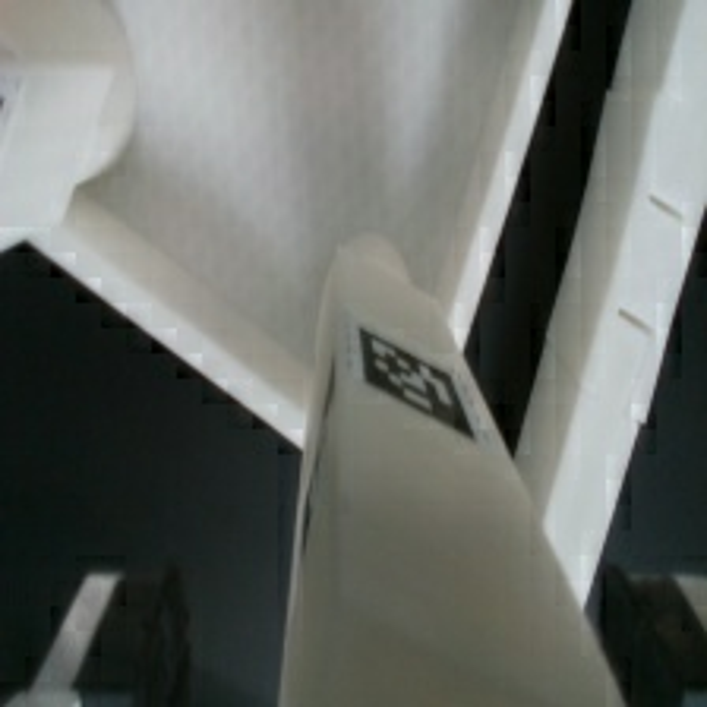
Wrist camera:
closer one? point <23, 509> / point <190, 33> point <190, 33>
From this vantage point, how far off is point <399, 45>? about 0.161 metres
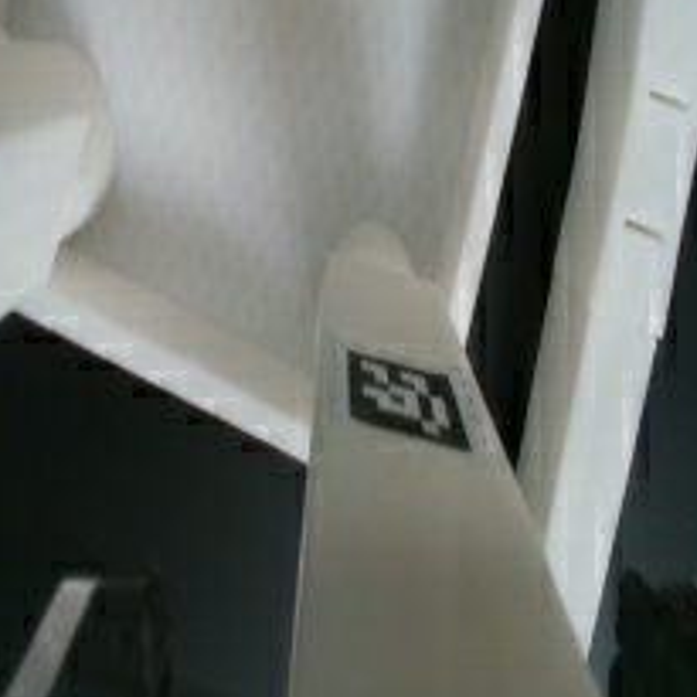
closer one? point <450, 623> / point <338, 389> point <450, 623>
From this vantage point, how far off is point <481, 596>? about 0.067 metres
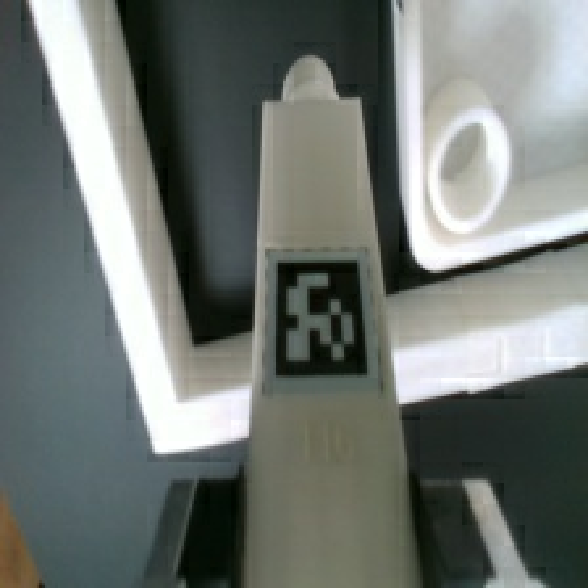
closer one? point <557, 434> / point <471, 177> point <471, 177>
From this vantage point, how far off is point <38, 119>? about 0.213 metres
